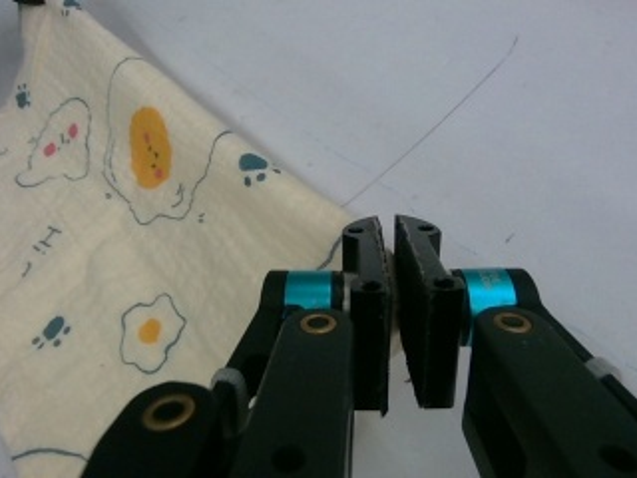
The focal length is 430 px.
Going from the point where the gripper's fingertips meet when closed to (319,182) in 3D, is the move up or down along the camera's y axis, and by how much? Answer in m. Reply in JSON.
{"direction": "up", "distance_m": 0.030}

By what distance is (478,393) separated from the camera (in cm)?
7.0

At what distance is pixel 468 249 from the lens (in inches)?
5.80

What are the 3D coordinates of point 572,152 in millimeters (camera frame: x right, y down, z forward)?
(93, -32, 153)

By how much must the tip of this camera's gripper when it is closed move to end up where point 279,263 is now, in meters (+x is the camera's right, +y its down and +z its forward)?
(-0.029, 0.003, 0.047)

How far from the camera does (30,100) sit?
0.27 meters

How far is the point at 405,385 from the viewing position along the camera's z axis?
5.17 inches

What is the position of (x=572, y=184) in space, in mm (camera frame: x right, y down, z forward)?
(89, -19, 147)

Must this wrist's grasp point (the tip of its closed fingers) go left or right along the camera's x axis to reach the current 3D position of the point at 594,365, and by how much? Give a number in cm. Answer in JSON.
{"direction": "right", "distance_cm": 2.5}

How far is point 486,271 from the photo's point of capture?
8.3cm

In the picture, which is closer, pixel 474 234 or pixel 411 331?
pixel 411 331

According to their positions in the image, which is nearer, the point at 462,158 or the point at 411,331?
the point at 411,331

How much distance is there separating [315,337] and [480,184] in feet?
0.38

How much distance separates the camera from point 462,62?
18.9 cm

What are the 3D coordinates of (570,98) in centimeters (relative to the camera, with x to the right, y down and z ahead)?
(9.9, -5.5, 16.4)

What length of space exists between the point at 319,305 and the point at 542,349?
0.04 m

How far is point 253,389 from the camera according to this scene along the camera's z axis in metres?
0.07

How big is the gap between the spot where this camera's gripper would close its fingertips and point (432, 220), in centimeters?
5.4

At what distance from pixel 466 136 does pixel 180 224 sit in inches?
4.86

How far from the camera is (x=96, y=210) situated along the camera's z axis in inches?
8.36

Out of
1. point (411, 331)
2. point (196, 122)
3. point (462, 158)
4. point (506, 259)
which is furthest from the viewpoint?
point (196, 122)

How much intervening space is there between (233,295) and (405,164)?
0.08 meters

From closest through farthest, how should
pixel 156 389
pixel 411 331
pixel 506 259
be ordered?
pixel 156 389
pixel 411 331
pixel 506 259

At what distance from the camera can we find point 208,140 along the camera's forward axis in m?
0.19

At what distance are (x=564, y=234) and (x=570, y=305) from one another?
25mm

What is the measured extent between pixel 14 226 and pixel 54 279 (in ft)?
0.17

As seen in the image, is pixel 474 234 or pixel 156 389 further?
pixel 474 234
